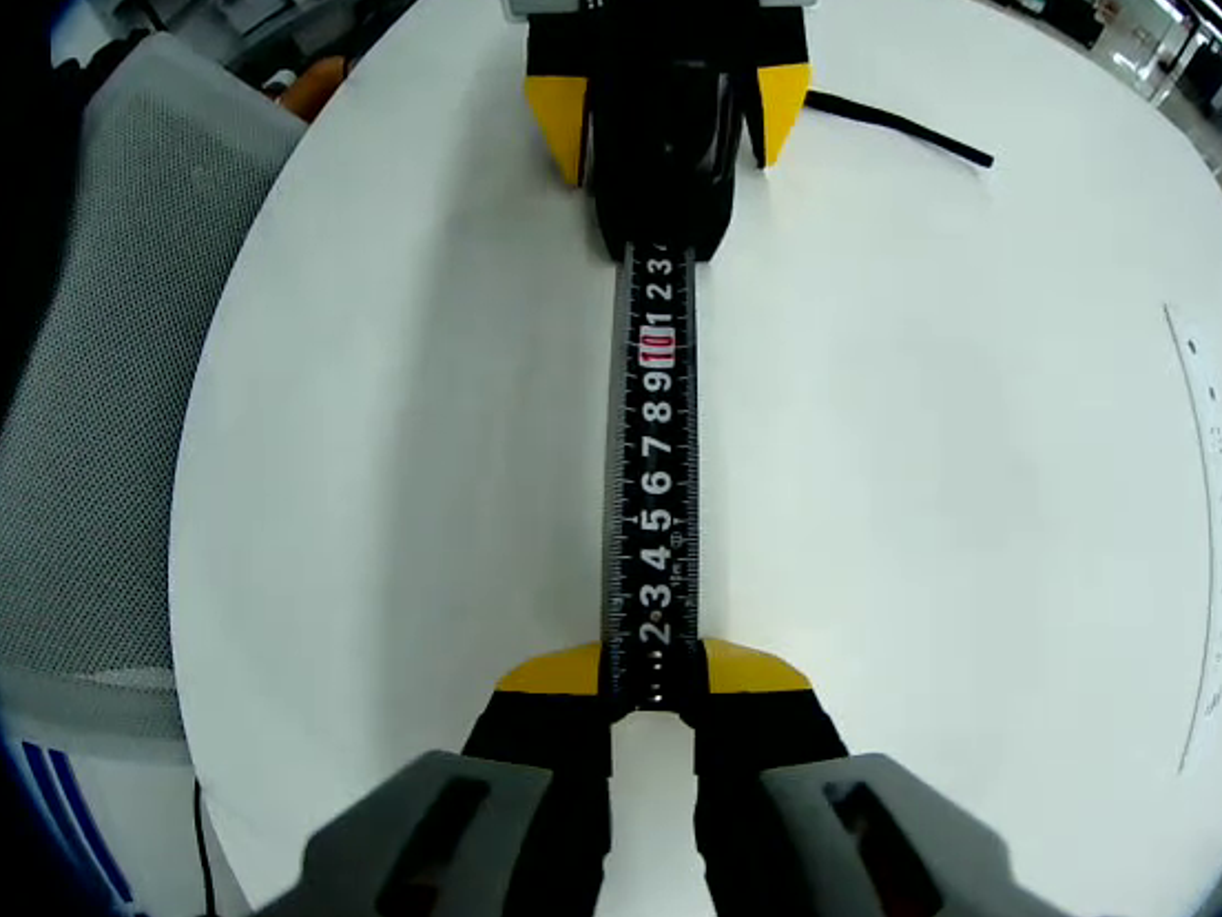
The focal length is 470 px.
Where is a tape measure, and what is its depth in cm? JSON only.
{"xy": [649, 577], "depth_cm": 11.2}
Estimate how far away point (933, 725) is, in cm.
11.1
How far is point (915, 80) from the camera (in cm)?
19.9
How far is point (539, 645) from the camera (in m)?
0.126
